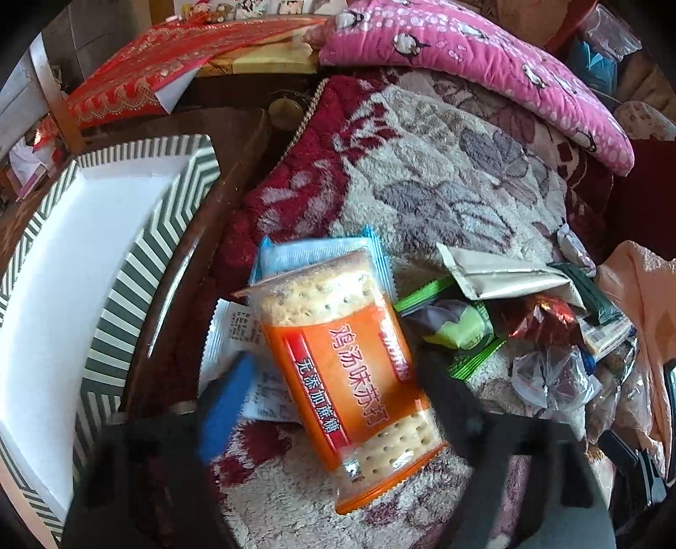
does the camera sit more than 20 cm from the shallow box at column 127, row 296 No.
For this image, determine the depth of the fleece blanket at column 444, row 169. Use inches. Approximately 8.8 in.
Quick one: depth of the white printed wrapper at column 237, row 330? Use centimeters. Approximately 12.9 cm.
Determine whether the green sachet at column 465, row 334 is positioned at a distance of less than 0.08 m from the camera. No.
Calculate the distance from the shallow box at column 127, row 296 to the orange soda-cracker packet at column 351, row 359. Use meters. Approximately 0.122 m.
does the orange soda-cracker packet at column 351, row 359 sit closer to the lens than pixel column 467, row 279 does Yes.
